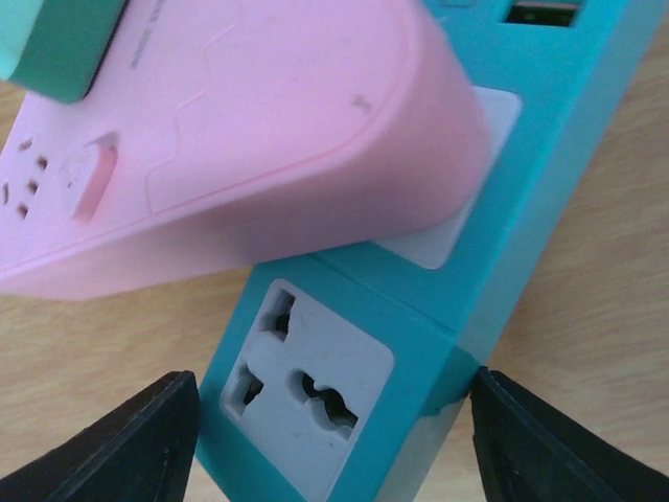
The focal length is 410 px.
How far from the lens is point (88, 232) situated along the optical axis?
7.5 centimetres

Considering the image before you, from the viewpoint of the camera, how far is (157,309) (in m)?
0.131

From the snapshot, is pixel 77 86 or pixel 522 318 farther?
pixel 522 318

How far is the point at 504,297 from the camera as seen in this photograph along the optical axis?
7.8cm

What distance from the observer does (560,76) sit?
66mm

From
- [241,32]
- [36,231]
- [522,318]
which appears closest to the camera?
[241,32]

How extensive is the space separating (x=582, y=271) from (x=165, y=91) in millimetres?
105

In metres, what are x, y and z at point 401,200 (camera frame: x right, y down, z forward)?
(0.010, -0.007, 0.060)

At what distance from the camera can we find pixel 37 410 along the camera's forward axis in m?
0.141

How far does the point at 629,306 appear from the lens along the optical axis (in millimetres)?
103

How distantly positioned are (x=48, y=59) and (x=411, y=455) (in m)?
0.099

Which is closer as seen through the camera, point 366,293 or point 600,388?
point 366,293

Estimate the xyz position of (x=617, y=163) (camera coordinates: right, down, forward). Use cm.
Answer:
(7.3, -2.2, 10.4)

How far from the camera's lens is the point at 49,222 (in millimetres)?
83

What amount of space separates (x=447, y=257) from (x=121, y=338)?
0.369 ft

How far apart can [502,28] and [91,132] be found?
80mm

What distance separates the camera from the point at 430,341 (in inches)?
2.78

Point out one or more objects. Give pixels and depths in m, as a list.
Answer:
- pink triangular socket block (240,136): 0.058 m
- green plug (47,42): 0.074 m
- universal outlet (303,393): 0.085 m
